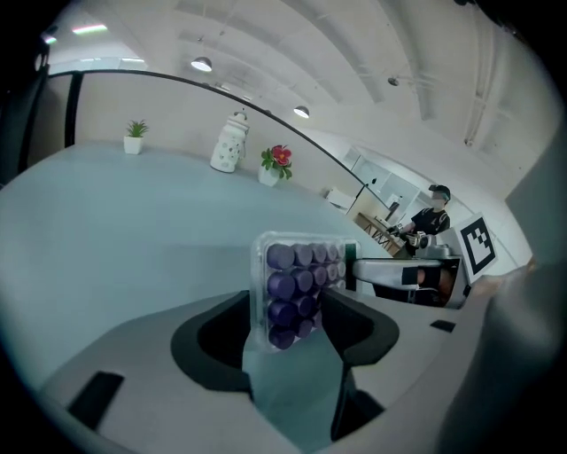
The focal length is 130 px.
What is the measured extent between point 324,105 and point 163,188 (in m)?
5.835

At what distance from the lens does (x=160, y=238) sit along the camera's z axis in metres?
0.121

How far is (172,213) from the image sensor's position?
16.0 centimetres

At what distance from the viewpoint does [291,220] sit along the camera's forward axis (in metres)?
0.328

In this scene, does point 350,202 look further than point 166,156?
Yes

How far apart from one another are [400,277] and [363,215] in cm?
150.7

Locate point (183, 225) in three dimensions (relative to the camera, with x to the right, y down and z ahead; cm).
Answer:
(-13.3, 0.1, 15.5)

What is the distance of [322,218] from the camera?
0.457 m

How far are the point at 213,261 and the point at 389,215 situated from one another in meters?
3.326

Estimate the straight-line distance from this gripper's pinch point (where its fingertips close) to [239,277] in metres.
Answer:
0.065

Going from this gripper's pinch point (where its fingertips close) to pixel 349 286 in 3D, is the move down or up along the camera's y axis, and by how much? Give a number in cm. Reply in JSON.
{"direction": "down", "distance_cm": 2.0}

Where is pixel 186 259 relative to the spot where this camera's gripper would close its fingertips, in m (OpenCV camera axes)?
(-0.112, -0.016, 0.013)

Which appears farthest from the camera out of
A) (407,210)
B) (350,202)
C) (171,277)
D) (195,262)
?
(407,210)

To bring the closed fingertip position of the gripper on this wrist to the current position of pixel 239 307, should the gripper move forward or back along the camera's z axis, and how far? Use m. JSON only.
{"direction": "back", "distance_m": 0.041}

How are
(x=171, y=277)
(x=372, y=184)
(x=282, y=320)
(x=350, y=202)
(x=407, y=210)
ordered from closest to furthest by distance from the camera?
(x=282, y=320) < (x=171, y=277) < (x=350, y=202) < (x=407, y=210) < (x=372, y=184)

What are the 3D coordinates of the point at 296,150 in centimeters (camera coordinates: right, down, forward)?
(6.2, -35.7, 58.9)

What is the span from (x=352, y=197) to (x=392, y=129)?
3.554 metres

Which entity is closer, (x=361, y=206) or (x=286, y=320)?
(x=286, y=320)

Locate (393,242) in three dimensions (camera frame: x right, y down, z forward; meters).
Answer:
(1.123, 0.180, 1.133)

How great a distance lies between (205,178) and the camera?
0.293 metres

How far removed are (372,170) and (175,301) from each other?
580.8 cm

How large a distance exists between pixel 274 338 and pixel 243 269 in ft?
0.300

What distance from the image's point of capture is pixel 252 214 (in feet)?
0.864

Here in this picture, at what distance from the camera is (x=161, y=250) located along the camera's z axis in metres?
0.112

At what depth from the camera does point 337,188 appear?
3.003ft

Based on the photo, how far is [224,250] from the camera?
16.0 centimetres

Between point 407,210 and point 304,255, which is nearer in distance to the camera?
point 304,255
